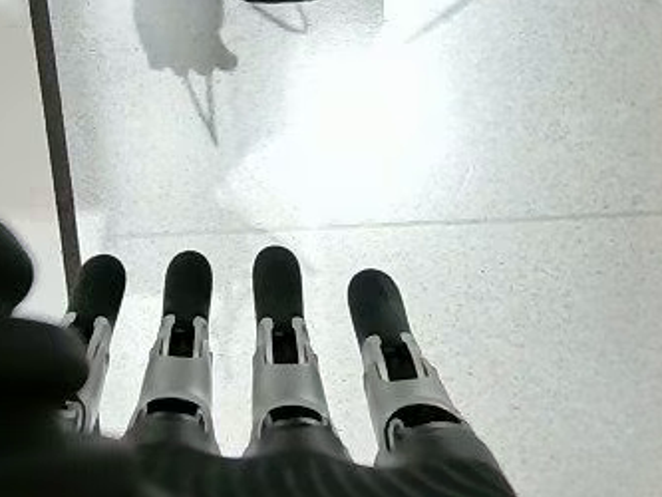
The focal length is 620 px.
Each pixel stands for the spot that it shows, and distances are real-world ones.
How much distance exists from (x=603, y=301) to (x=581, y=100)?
197 mm

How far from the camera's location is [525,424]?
715 millimetres

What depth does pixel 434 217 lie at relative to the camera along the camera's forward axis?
65.3 cm

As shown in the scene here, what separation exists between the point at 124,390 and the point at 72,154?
0.855ft

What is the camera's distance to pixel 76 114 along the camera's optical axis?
23.23 inches

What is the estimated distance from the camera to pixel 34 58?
0.487 metres

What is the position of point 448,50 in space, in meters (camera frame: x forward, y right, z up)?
(0.612, 0.111, 0.191)

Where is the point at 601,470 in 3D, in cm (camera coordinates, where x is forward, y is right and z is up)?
(73.5, 25.5, -20.9)

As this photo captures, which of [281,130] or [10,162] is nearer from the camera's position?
[10,162]

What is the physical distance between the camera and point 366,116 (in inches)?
24.41

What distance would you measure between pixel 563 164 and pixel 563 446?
282mm

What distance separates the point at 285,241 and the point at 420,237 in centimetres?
13.3

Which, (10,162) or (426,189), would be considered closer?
(10,162)

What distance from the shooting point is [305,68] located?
60.0 cm

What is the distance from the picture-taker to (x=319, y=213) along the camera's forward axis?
63.9 centimetres

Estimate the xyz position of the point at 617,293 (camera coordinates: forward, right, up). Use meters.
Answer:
(0.695, 0.268, -0.036)

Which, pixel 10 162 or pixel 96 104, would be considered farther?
pixel 96 104

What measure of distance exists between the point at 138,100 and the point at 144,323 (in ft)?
0.775

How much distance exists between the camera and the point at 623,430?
0.728 meters

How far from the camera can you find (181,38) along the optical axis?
1.897 feet

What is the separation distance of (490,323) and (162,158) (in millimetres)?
365
